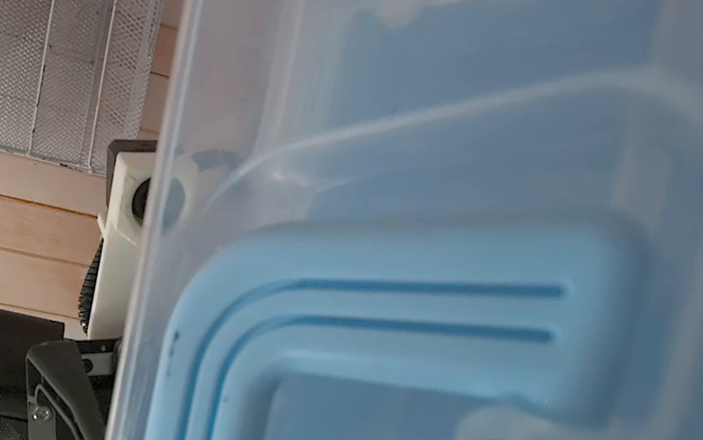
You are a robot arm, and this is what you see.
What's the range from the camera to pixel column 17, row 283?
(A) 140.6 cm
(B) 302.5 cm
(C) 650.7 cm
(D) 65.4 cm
(D)

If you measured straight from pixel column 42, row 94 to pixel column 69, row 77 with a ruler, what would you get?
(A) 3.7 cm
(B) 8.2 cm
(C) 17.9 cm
(A)

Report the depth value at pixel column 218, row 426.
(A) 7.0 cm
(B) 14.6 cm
(A)

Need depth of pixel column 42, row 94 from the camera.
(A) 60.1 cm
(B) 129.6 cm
(A)

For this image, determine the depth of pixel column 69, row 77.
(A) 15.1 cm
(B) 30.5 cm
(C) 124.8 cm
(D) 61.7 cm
(D)

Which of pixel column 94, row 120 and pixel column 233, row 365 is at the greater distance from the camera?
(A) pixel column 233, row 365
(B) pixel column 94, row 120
(B)

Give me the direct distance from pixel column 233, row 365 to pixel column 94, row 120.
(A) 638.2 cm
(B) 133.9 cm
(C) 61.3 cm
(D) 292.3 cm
(C)

